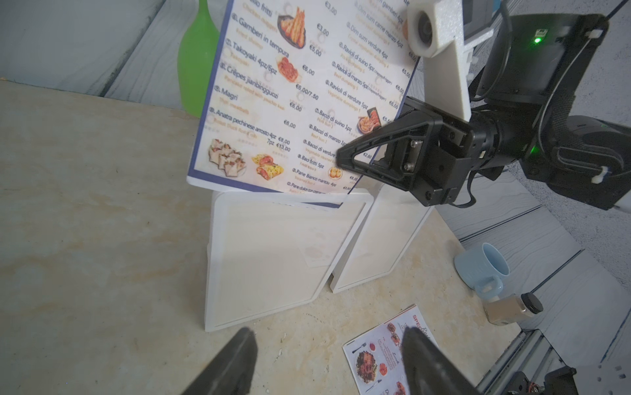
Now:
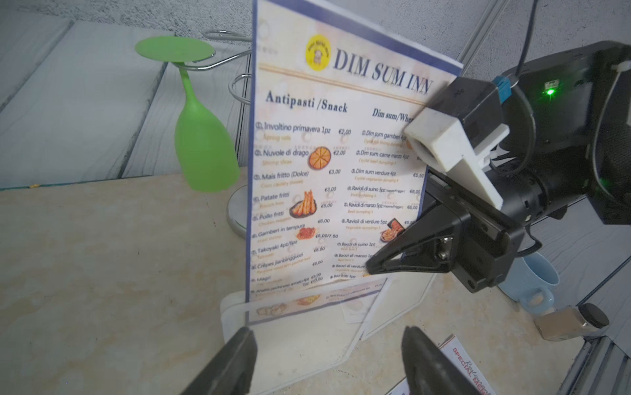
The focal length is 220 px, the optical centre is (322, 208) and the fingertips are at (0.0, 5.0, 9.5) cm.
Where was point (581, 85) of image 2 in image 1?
[560, 44]
